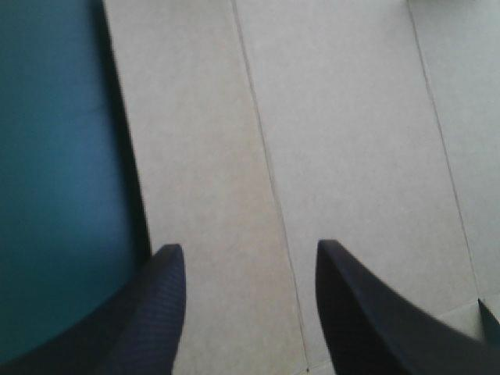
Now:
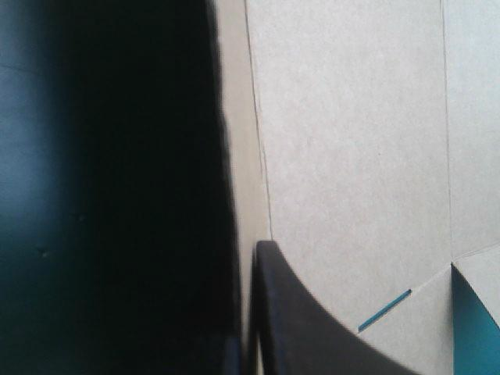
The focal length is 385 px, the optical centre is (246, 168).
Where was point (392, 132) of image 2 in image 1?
[389, 188]
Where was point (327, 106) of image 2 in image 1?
[327, 173]
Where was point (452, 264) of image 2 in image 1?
[479, 300]
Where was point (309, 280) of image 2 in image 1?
hidden
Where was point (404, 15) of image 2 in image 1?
[388, 106]
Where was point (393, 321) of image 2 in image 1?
hidden
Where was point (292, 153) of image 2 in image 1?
[301, 205]
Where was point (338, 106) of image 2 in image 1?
[336, 173]
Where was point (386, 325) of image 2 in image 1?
hidden
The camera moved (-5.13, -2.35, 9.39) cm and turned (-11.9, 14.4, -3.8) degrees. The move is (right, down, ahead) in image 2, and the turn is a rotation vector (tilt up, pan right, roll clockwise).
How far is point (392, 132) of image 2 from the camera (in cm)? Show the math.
In image 1: (389, 188)
Lens distortion: small
With the camera's turn undone = (389, 188) rotated by (11.9, -14.4, 3.8) degrees = (288, 114)
Parallax in x = 288 − 392 = -104 px
Pixels from centre = 288 − 246 = 42 px
Depth = (focal length × move right − pixels from centre × move ahead) ÷ parallax = (385 × (-5.13) − 42 × 9.39) ÷ (-104) = (-1975.05 − 394.38) ÷ (-104) = -2369.43 ÷ (-104) = 22.8 cm
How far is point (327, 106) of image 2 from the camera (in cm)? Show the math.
In image 1: (327, 173)
Lens distortion: small
With the camera's turn undone = (327, 173) rotated by (11.9, -14.4, 3.8) degrees = (232, 95)
Parallax in x = 232 − 327 = -95 px
Pixels from centre = 232 − 246 = -14 px
Depth = (focal length × move right − pixels from centre × move ahead) ÷ parallax = (385 × (-5.13) − (-14) × 9.39) ÷ (-95) = (-1975.05 − (-131.46)) ÷ (-95) = -1843.59 ÷ (-95) = 19.4 cm
